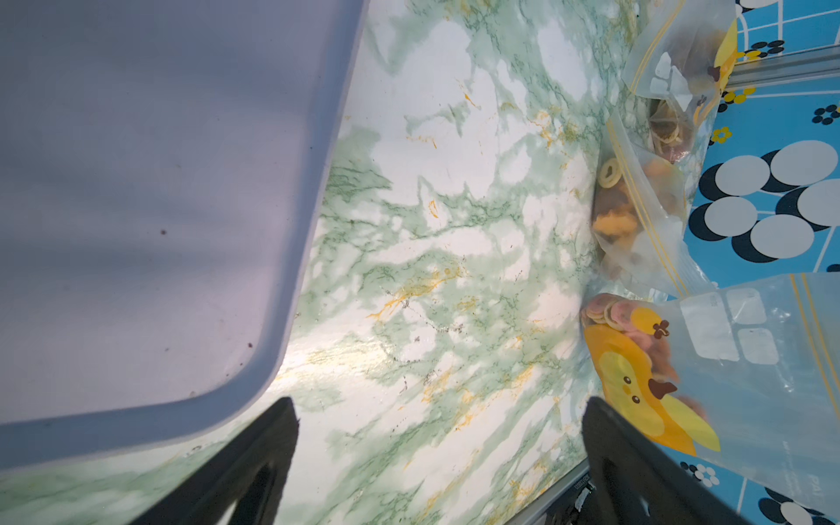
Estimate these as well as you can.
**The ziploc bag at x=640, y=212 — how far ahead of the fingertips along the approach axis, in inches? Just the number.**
8

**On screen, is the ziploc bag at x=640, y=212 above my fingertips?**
yes

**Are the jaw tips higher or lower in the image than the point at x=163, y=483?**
higher

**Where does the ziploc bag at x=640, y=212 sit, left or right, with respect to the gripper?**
right

